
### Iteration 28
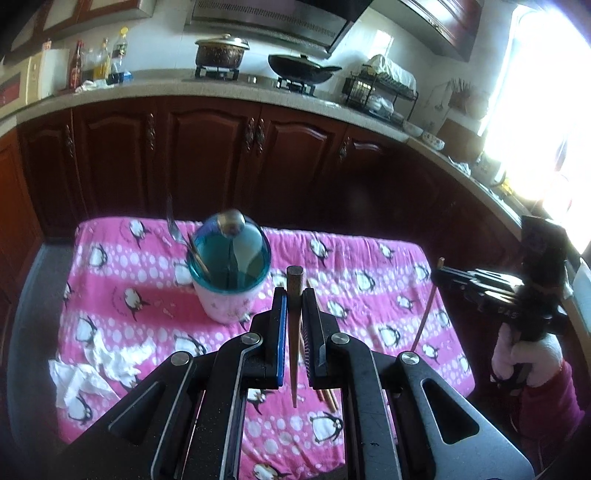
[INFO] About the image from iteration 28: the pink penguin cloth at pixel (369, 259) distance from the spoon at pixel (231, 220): 346 millimeters

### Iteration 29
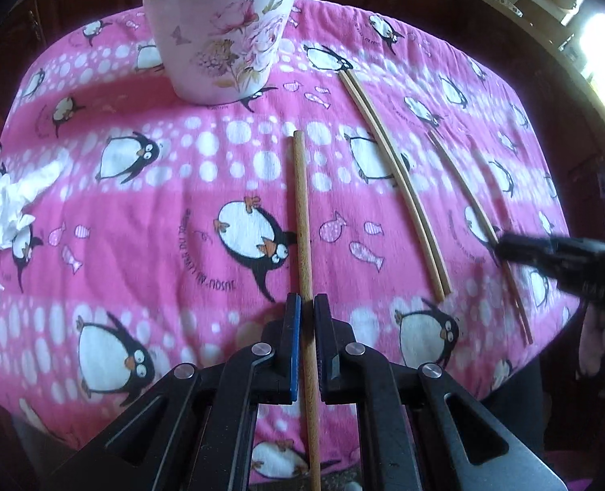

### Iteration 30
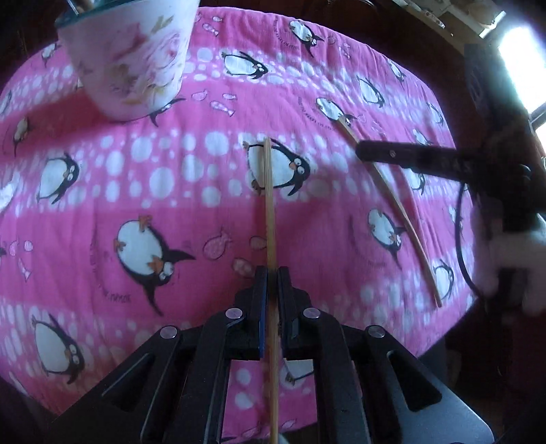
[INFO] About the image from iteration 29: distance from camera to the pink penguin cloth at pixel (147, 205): 130 millimeters
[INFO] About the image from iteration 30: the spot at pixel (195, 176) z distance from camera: 139 millimeters
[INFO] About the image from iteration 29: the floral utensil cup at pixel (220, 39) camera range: 110 millimeters
